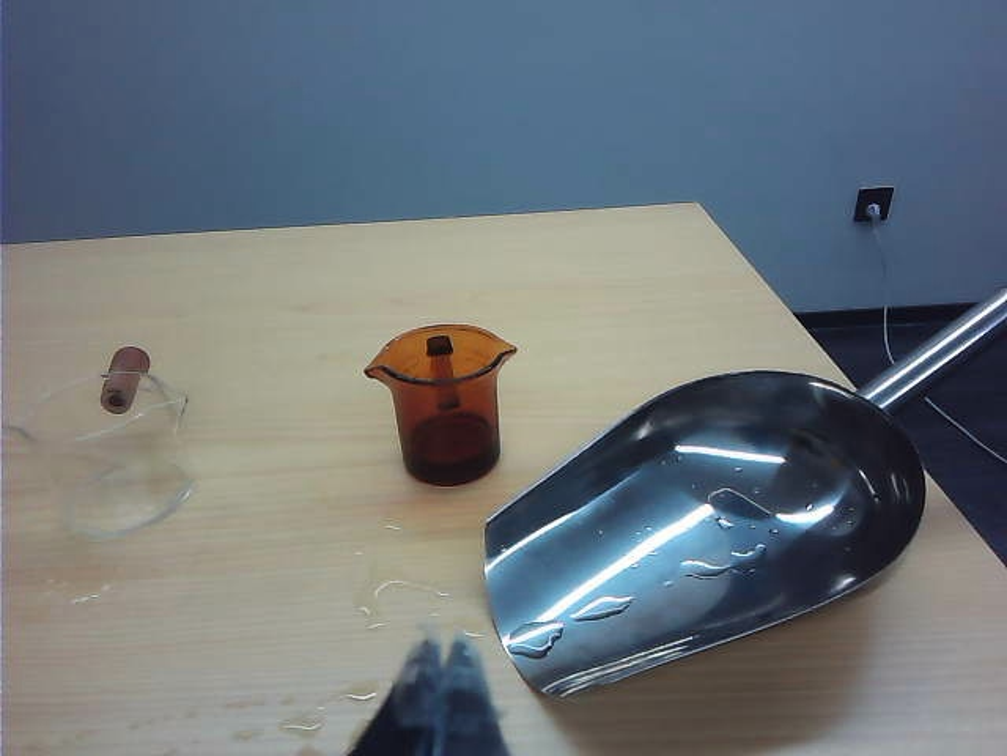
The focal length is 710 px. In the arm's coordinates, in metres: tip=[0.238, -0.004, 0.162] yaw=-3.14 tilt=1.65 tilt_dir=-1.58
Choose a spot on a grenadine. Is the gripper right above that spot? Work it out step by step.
Grenadine: at (452, 457)
Spot straight below the gripper: below the image
Gap right in the image ~ -0.030 m
Gap up in the image ~ 0.217 m
Image right, in the arm's axes = (cos(yaw), sin(yaw)) = (cos(-3.14), sin(-3.14)) = (-1.000, -0.002)
Image up, in the arm's axes = (-sin(yaw), cos(yaw)) = (0.002, -1.000)
Move = gap right * image right + gap up * image up = -0.030 * (-1.000, -0.002) + 0.217 * (0.002, -1.000) = (0.030, -0.217) m
New position = tip + move = (0.238, -0.004) + (0.030, -0.217) = (0.268, -0.221) m
Length of the move = sqrt(0.030**2 + (-0.217)**2) = 0.219 m
Lined up (within 0.02 m)? 0.219 >= 0.02, so no
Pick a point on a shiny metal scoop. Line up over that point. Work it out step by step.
Shiny metal scoop: at (708, 528)
Spot straight below the gripper: below the image
Gap right in the image ~ 0.082 m
Gap up in the image ~ 0.172 m
Image right, in the arm's axes = (cos(yaw), sin(yaw)) = (cos(-3.14), sin(-3.14)) = (-1.000, -0.002)
Image up, in the arm's axes = (-sin(yaw), cos(yaw)) = (0.002, -1.000)
Move = gap right * image right + gap up * image up = 0.082 * (-1.000, -0.002) + 0.172 * (0.002, -1.000) = (-0.082, -0.172) m
New position = tip + move = (0.238, -0.004) + (-0.082, -0.172) = (0.156, -0.176) m
Length of the move = sqrt((-0.082)**2 + (-0.172)**2) = 0.191 m
Lined up already (within 0.02 m)? 0.191 >= 0.02, so no
